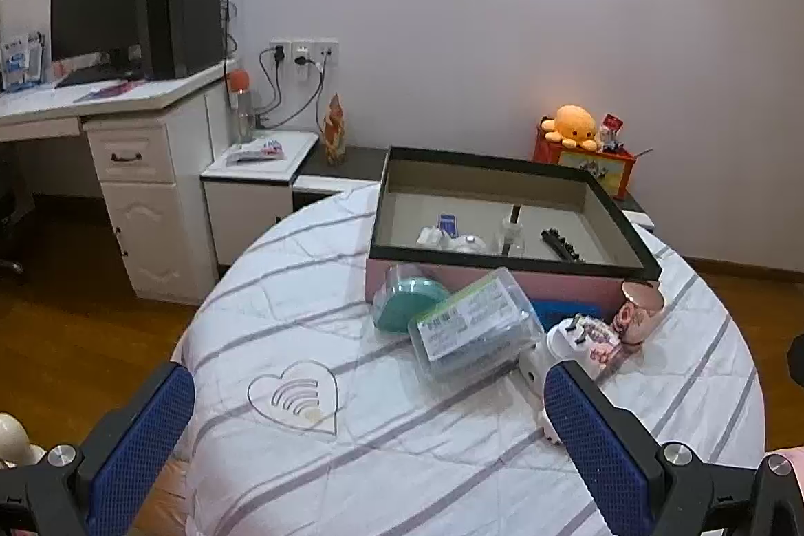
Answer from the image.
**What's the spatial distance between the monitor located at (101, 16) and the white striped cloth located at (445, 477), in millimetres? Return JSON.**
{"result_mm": 1710}

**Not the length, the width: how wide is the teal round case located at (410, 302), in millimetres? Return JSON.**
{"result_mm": 57}

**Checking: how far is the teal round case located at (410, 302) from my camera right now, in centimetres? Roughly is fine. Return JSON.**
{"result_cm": 32}

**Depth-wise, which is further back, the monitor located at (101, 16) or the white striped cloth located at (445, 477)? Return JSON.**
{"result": "monitor"}

